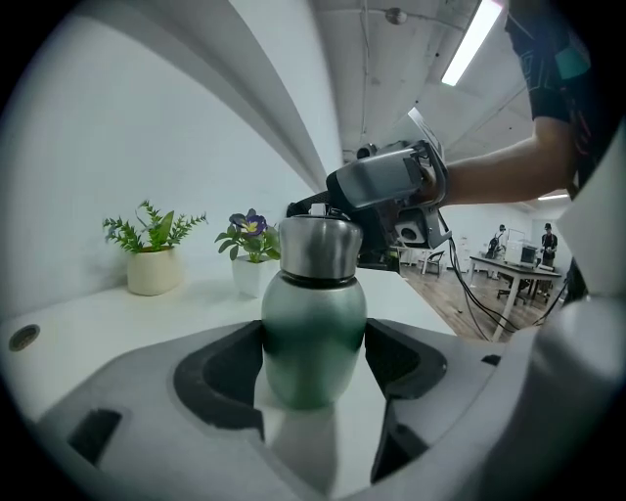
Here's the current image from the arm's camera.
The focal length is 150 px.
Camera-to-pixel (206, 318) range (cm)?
17.0

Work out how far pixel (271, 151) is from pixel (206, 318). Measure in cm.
82.4

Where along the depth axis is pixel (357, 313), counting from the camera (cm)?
7.2

